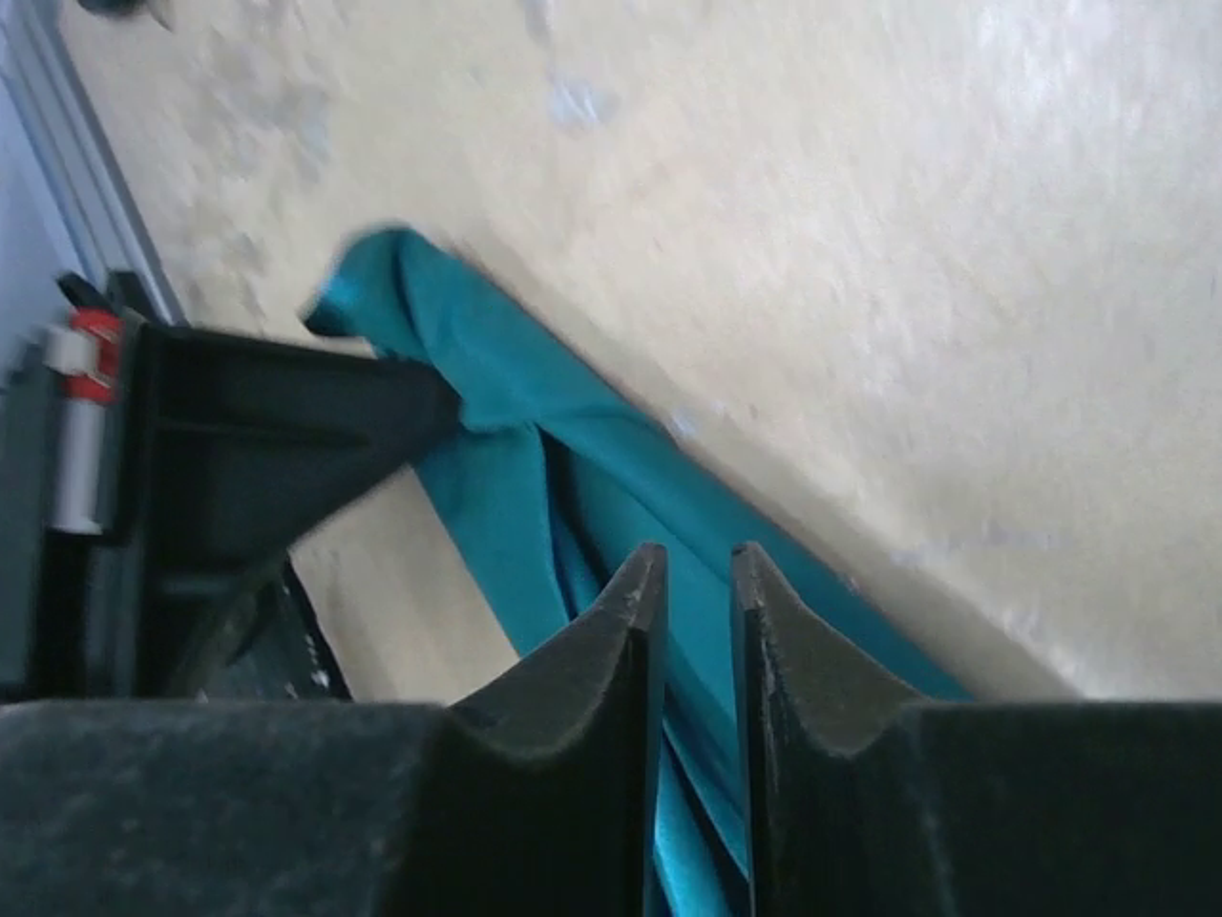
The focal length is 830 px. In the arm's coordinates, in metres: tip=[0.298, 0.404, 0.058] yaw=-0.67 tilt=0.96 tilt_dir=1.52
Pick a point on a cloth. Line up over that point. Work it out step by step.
Cloth: pixel (558, 478)
Going straight down, the gripper lands at: (826, 515)
Gap right in the image ≈ -0.079 m
Gap up in the image ≈ 0.001 m
Image right, in the arm's axes = (cos(yaw), sin(yaw)) = (cos(-0.67), sin(-0.67)) = (0.784, -0.621)
Image up, in the arm's axes = (-sin(yaw), cos(yaw)) = (0.621, 0.784)
Move = gap right × image right + gap up × image up = -0.079 × (0.784, -0.621) + 0.001 × (0.621, 0.784) = (-0.061, 0.050) m
Goal = tip + move = (0.298, 0.404) + (-0.061, 0.050) = (0.237, 0.454) m
Length of the move = √((-0.061)² + 0.050²) = 0.079 m
Lined up before the move (within 0.02 m)? 0.079 ≥ 0.02, so no
